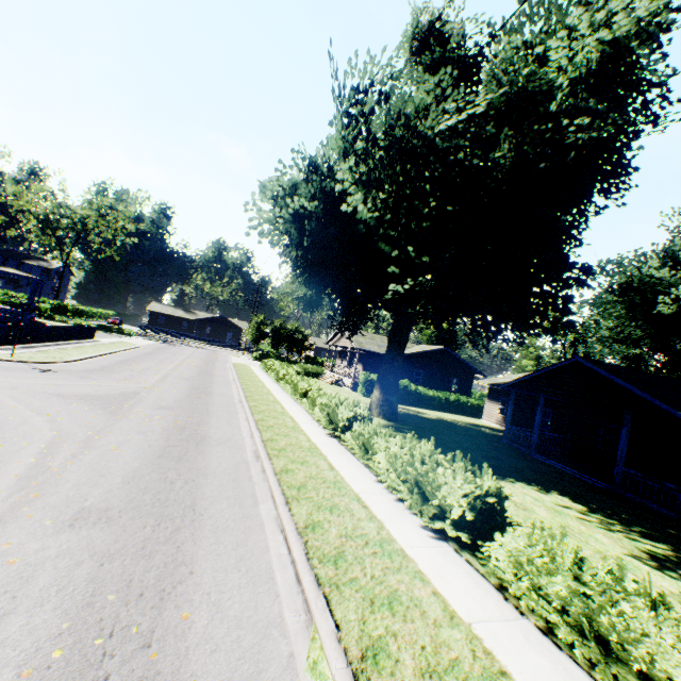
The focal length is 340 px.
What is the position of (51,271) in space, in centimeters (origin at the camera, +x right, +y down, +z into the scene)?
(-6167, -1465, 7269)

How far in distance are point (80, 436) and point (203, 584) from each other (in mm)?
6194

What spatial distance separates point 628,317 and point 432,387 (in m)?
18.4

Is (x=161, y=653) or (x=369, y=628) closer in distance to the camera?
(x=161, y=653)

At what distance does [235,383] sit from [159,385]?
21.9 feet

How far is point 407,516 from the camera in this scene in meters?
7.71

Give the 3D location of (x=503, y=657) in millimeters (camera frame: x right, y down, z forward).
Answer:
(2037, 3948, 4246)

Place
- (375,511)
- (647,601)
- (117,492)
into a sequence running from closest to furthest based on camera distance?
(647,601) → (117,492) → (375,511)

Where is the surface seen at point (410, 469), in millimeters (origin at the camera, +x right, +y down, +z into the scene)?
(1677, 3112, 8195)

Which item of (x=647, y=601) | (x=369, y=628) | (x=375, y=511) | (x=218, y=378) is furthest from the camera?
(x=218, y=378)

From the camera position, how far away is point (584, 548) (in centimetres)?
827

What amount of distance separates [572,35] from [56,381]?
2455cm

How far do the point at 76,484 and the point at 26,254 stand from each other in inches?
3769

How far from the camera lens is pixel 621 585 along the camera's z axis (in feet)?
15.9

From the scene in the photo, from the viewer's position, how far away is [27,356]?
16594 millimetres

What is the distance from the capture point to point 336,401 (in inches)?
626

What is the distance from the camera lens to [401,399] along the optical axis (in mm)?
33281

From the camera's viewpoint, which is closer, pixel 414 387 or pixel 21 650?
pixel 21 650

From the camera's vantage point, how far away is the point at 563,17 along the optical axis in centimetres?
1320

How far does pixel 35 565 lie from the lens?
423 cm

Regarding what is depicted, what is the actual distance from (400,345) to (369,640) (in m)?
18.4

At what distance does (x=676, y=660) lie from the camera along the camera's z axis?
3.91m

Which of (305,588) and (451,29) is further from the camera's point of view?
(451,29)
